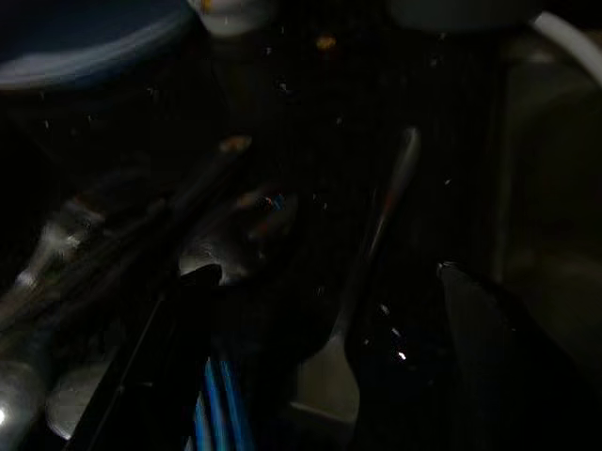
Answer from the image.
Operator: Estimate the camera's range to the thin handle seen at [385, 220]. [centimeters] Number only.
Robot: 17.4
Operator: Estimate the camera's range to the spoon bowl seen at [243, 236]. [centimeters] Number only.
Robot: 17.1
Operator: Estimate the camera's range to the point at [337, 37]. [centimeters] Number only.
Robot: 29.9
